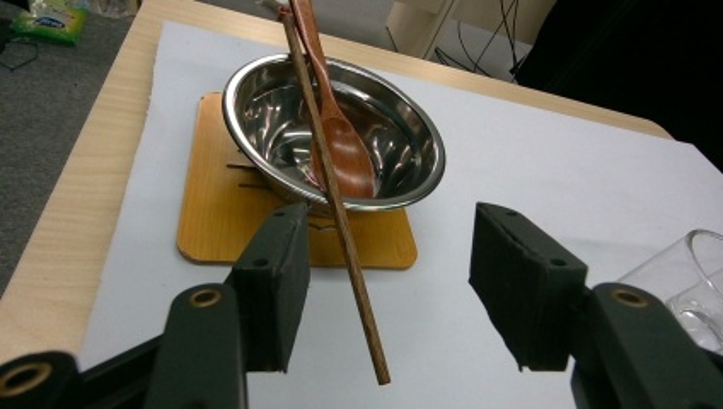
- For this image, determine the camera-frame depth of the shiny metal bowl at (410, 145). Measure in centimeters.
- Somewhere near 25.2 cm.
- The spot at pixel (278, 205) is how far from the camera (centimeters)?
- Around 22.7 cm.
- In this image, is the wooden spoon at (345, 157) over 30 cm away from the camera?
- no
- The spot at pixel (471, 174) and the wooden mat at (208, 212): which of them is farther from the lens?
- The spot at pixel (471, 174) is deeper.
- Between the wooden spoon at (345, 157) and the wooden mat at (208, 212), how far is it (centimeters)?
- Best guess: 8.9 cm.
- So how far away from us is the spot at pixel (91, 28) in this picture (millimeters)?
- I'd say 1289 mm.
